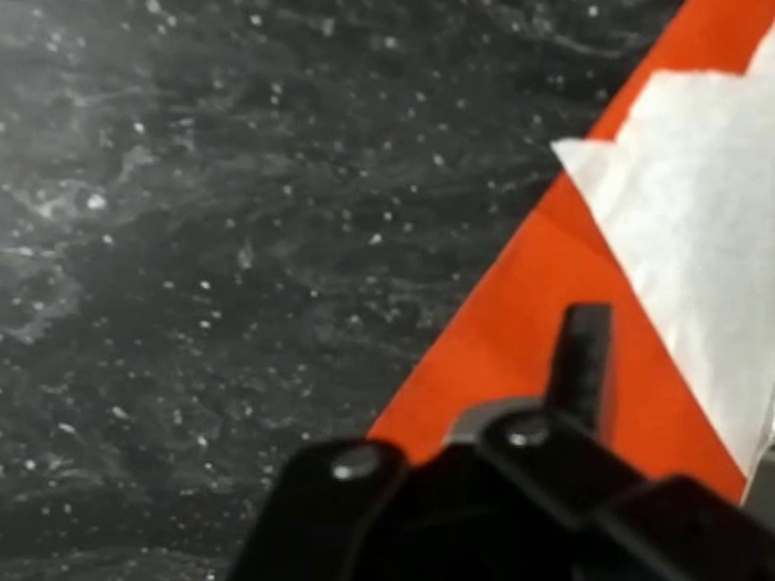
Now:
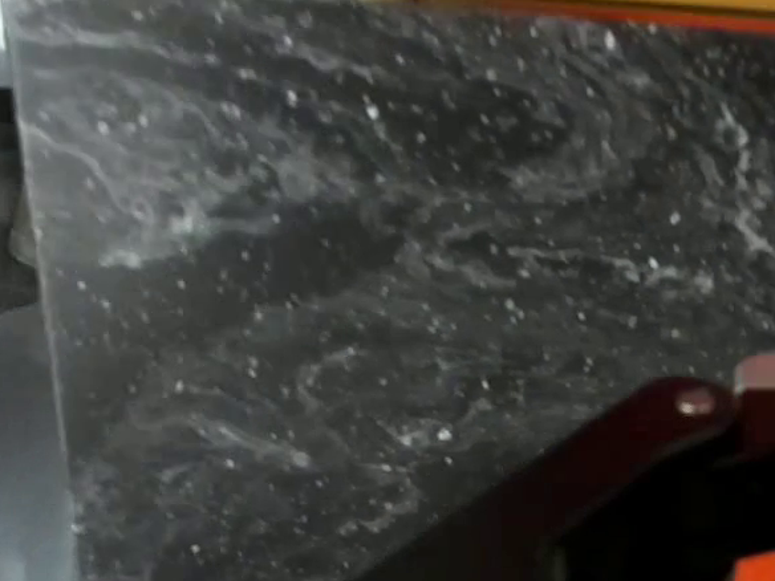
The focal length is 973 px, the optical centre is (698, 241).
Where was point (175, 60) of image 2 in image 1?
out of view
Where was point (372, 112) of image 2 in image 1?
out of view
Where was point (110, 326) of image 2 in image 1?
out of view
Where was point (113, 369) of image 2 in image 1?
out of view
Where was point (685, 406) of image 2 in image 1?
on the gripper
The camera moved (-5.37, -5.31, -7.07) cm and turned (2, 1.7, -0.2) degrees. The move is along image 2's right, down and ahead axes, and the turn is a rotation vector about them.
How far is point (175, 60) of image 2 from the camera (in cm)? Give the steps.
Same point in image 1: out of view, so can't triangulate
Depth by eye ≈ 21.7 cm
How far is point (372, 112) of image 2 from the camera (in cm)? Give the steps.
Same point in image 1: out of view, so can't triangulate
Depth by eye ≈ 22.2 cm
